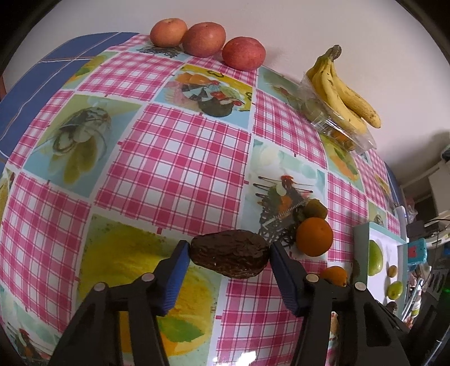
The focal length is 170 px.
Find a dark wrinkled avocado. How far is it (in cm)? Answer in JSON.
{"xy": [229, 254], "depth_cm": 10.7}
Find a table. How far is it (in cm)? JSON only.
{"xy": [180, 157], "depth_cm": 15.2}
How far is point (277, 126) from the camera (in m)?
0.212
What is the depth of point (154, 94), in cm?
16.4
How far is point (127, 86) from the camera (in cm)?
15.6
